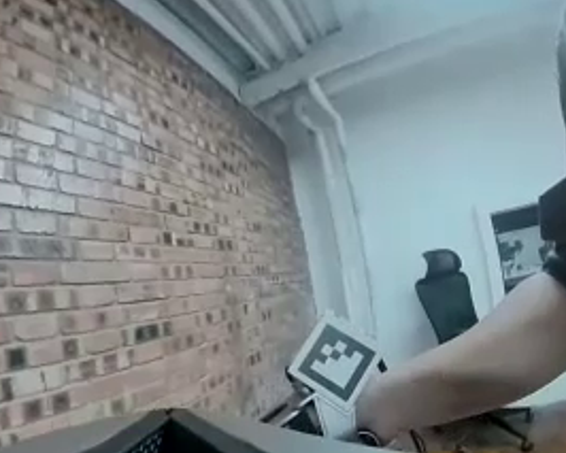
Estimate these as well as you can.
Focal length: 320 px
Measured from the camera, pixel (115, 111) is 98.6 cm away.
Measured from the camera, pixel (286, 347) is 195.3 cm away.
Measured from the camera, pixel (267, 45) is 217.7 cm away.
